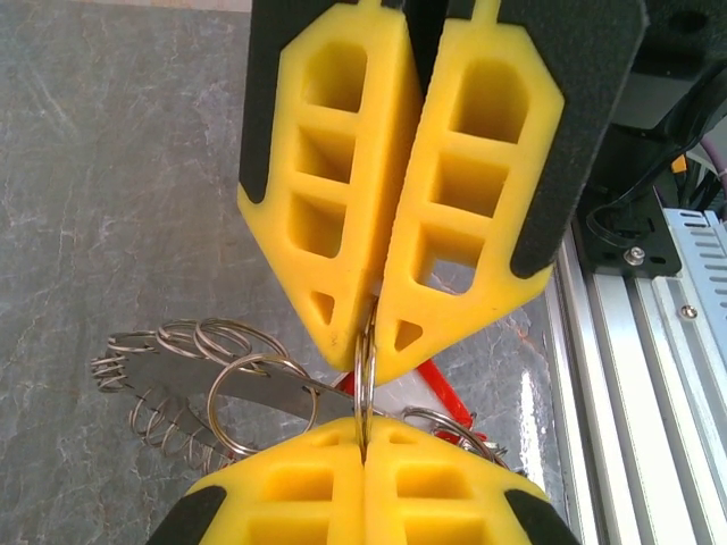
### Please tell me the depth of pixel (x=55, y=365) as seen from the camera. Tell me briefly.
Close to 28 centimeters.

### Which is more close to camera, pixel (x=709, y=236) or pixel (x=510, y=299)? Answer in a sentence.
I'd say pixel (x=510, y=299).

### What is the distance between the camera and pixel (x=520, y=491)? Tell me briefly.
Somewhere near 6 centimeters.

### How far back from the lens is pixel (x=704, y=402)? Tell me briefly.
27 centimeters, roughly.

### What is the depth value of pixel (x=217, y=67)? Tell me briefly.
48 centimeters, roughly.

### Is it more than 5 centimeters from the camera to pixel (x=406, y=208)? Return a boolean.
True

